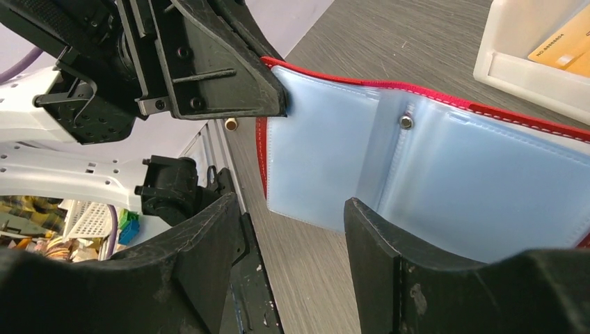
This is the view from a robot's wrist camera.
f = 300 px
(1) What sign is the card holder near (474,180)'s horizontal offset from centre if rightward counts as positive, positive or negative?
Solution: Positive
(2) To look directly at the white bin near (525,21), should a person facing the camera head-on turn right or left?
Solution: Left
